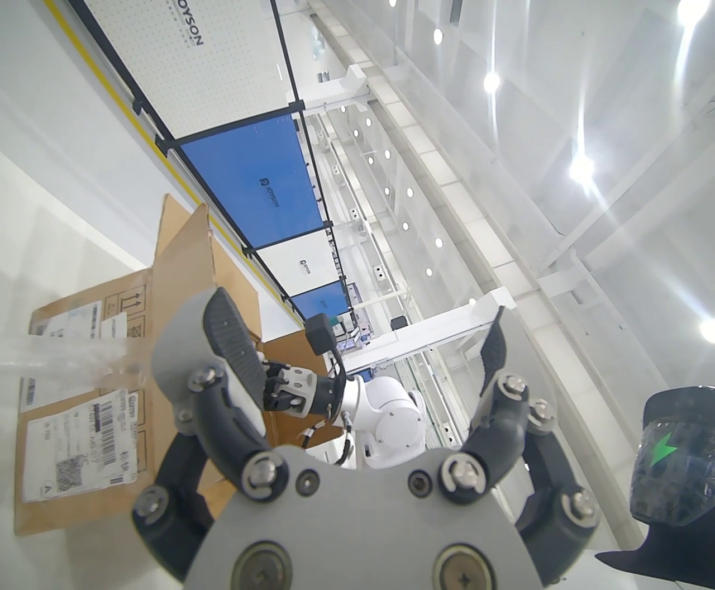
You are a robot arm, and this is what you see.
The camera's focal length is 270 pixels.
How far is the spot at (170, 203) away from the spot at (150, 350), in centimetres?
Around 20.2 cm.
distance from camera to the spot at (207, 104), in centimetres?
Around 187.5 cm.
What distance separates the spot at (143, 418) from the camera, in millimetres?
Around 228 mm.
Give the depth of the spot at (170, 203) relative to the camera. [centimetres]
Around 33.9 cm.
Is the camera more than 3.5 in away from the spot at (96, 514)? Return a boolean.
True
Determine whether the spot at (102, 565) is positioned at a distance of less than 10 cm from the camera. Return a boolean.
False
